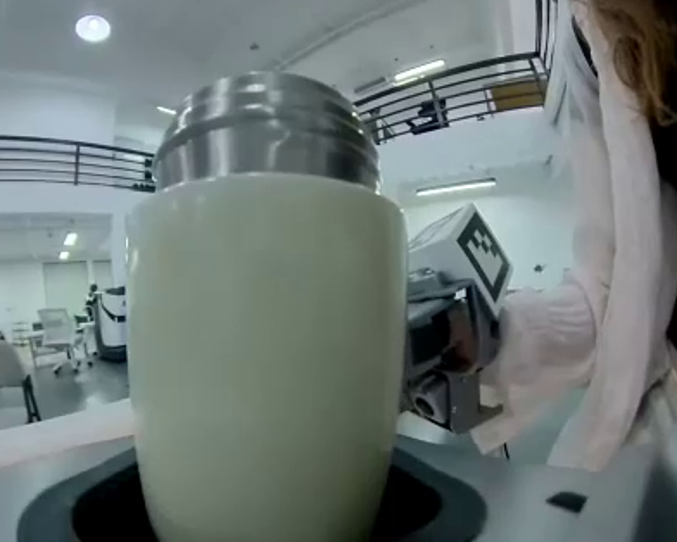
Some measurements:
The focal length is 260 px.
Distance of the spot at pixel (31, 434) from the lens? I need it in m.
0.202 m
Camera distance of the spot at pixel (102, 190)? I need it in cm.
313.8 cm
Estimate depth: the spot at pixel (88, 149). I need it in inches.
117.5 in
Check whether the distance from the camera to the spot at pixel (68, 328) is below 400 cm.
Yes
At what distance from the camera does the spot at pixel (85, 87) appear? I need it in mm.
2828 mm
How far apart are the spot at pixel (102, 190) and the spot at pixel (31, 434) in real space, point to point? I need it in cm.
471.9 cm
